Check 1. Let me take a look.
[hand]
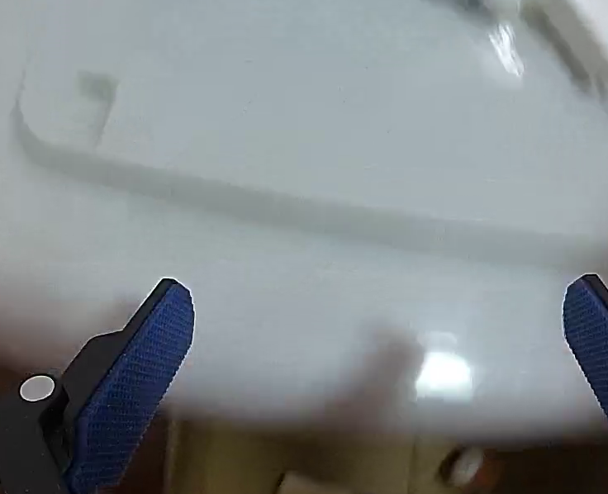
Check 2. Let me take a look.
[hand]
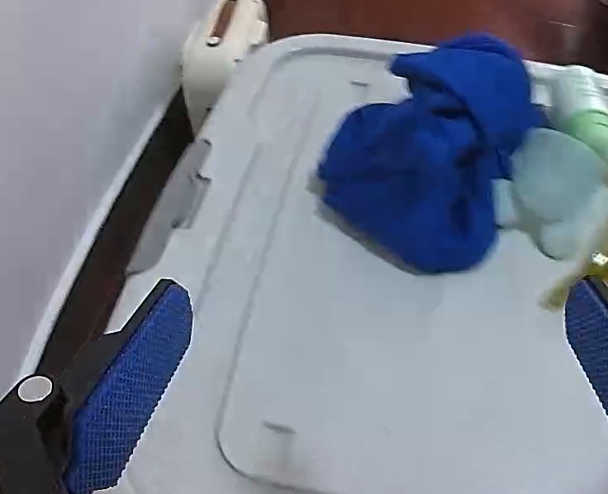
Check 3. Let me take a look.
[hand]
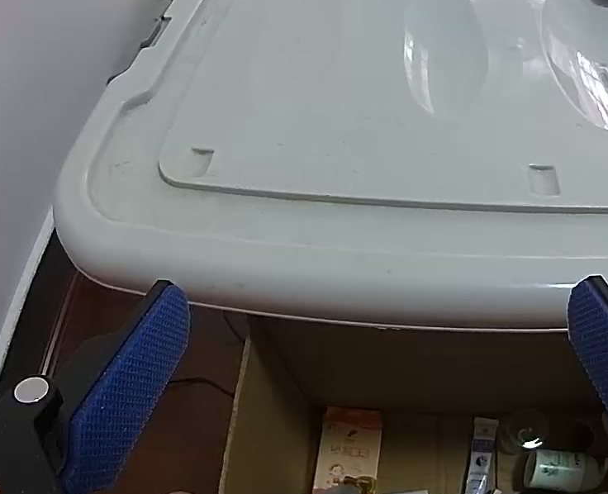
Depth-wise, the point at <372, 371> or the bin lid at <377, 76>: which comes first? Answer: The bin lid at <377, 76> is closer to the camera.
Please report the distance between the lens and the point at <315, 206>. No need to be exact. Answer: 30 cm.
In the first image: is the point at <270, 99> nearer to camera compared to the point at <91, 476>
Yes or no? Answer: no
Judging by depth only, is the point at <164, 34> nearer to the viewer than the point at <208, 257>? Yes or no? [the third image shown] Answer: no
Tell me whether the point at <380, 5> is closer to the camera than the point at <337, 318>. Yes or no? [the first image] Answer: no
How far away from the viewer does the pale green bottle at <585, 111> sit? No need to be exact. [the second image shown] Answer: The camera is 31 cm from the pale green bottle at <585, 111>.
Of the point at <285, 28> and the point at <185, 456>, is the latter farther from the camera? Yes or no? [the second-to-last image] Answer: no
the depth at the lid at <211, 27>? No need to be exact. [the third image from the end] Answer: Somewhere near 19 cm.
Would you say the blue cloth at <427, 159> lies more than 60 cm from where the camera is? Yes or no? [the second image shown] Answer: no
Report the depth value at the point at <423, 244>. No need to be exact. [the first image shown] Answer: The depth is 18 cm.
